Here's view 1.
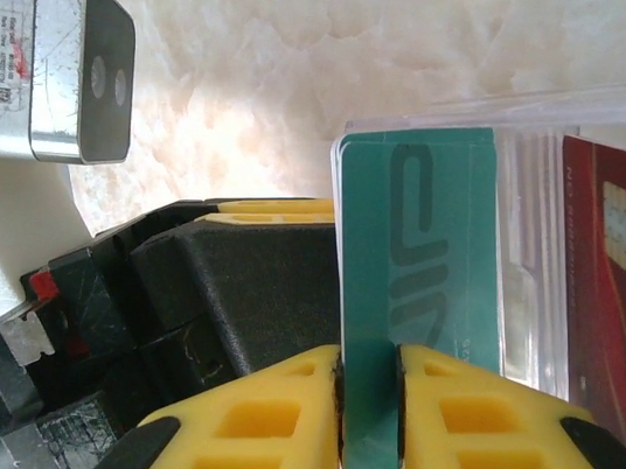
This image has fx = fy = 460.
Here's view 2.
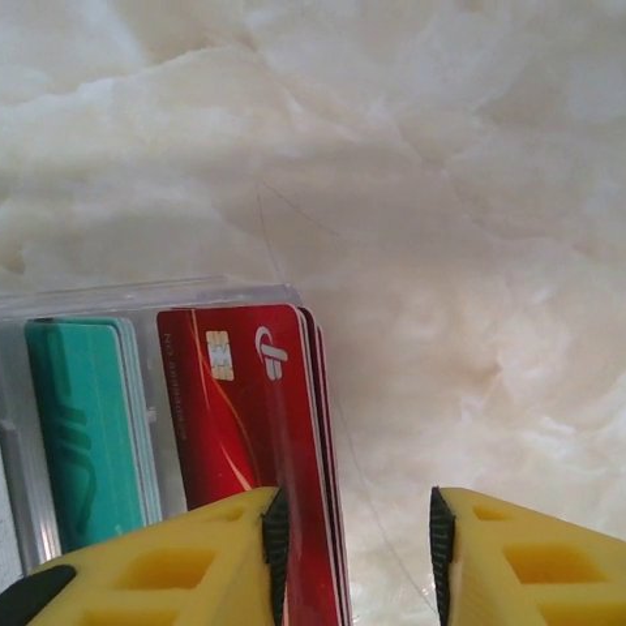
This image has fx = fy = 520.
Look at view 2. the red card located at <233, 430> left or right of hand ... Left
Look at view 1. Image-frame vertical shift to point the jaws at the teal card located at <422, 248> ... Up
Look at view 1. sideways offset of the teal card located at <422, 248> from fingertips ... Right 1 cm
